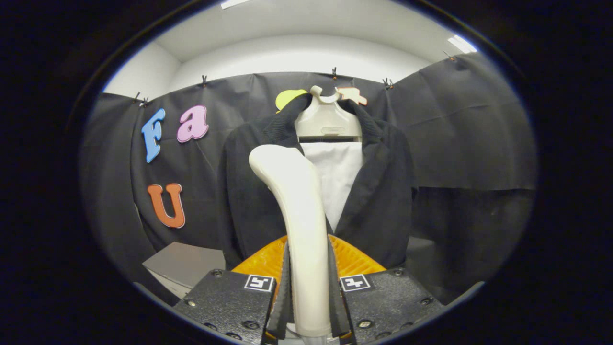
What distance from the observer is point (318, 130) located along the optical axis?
10.58 inches

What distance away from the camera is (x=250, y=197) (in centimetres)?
23.3

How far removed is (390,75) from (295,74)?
717mm

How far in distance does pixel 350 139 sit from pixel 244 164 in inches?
7.78

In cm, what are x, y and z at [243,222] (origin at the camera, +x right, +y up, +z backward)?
(-11.5, -9.3, -23.4)

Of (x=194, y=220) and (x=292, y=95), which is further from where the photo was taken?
(x=292, y=95)

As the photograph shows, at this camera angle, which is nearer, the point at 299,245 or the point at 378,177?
the point at 299,245

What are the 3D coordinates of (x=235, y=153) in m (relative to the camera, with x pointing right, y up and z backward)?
(-0.129, 0.043, -0.242)

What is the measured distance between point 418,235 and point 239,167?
106.6cm

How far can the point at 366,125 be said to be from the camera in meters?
0.274

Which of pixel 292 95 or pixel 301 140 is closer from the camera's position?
pixel 301 140

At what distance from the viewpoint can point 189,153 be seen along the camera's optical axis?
0.555m

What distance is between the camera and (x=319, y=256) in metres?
0.100

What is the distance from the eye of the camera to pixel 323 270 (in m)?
0.091

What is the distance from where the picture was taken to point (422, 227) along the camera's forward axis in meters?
0.720

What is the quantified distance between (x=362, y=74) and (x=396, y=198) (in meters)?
1.056

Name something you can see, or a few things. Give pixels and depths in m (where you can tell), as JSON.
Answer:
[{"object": "grey box", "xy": [184, 263]}, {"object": "pale hanger", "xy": [328, 122]}, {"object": "garment steamer", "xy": [299, 215], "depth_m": 0.116}, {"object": "white lining panel", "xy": [337, 177], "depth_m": 0.252}, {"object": "dark jacket", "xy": [244, 201], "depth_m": 0.235}]

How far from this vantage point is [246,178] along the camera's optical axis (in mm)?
235
